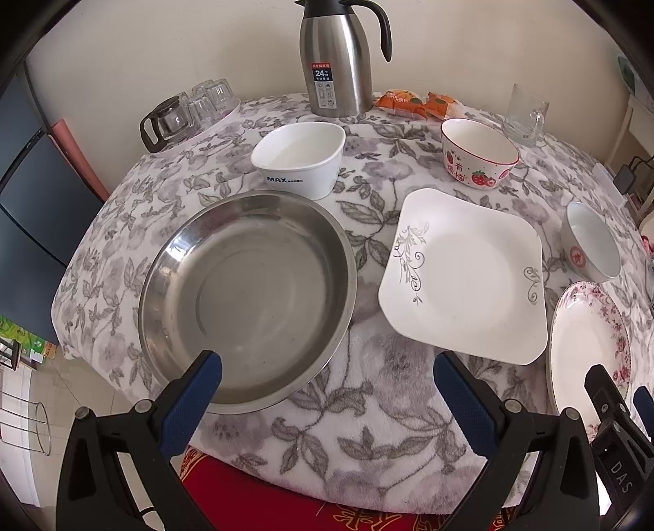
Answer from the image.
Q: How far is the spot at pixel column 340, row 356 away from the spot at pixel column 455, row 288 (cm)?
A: 12.5 cm
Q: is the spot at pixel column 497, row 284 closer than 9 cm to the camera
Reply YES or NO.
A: NO
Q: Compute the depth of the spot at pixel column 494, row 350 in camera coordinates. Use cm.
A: 16.8 cm
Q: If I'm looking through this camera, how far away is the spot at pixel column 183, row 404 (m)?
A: 0.069 m
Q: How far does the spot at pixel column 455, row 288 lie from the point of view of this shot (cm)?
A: 21.8 cm
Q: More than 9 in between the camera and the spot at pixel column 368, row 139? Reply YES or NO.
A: YES
